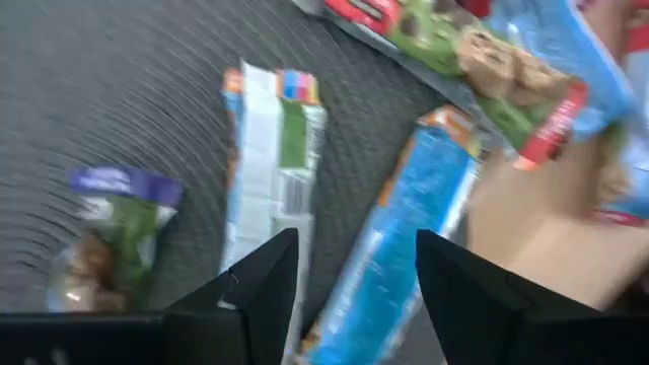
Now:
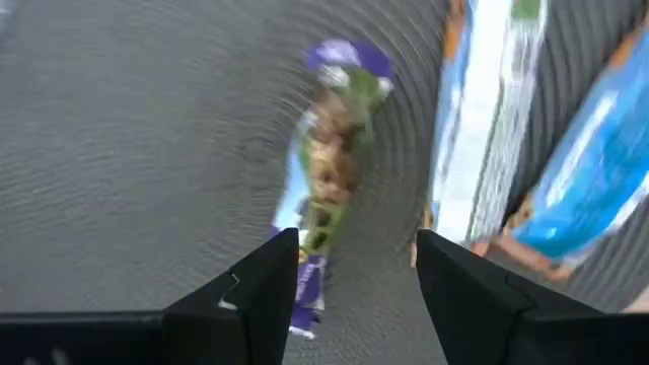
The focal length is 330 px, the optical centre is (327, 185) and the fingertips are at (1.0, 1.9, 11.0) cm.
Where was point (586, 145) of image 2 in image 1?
[363, 272]
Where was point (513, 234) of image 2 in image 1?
[303, 360]
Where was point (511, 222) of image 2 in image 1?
[302, 346]
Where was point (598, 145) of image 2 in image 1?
[374, 270]
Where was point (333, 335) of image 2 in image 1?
out of view
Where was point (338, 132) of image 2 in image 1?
[95, 270]
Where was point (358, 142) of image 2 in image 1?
[126, 278]
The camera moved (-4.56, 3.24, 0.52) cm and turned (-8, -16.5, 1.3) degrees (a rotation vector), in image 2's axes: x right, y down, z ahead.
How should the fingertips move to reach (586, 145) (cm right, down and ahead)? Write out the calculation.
Same point in image 1: (363, 272)
Lens distortion: small
Without the rotation = (363, 272) rotated by (8, 16.5, -1.3) degrees = (464, 227)
Parallax in x = 464 − 586 = -122 px
Pixels from centre = 464 − 327 = 137 px
Depth = (focal length × move right − pixels from centre × move ahead) ÷ parallax = (330 × (-4.56) − 137 × 0.52) ÷ (-122) = (-1504.8 − 71.24) ÷ (-122) = -1576.04 ÷ (-122) = 12.9 cm
Right of the camera ≈ 10.3 cm
Down from the camera ≈ -1.6 cm
Offset = (right, down, depth) − fingertips = (10.3, -1.6, 12.9) − (1.0, 1.9, 11.0) = (9.3, -3.5, 1.9) cm
Between the fingers? no
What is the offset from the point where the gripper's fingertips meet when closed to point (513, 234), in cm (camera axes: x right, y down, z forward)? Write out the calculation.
Same point in image 1: (303, 360)
Lens distortion: small
Without the rotation = (303, 360) rotated by (8, 16.5, -1.3) degrees = (401, 307)
Parallax in x = 401 − 513 = -112 px
Pixels from centre = 401 − 327 = 74 px
Depth = (focal length × move right − pixels from centre × move ahead) ÷ parallax = (330 × (-4.56) − 74 × 0.52) ÷ (-112) = (-1504.8 − 38.48) ÷ (-112) = -1543.28 ÷ (-112) = 13.8 cm
Right of the camera = (x − centre x) × depth ÷ focal length = (513 − 327) × 13.8 ÷ 330 = 7.8 cm
Down from the camera = (y − centre y) × depth ÷ focal length = (234 − 185) × 13.8 ÷ 330 = 2.0 cm
Offset = (right, down, depth) − fingertips = (7.8, 2.0, 13.8) − (1.0, 1.9, 11.0) = (6.8, 0.1, 2.8) cm
Between the fingers? no
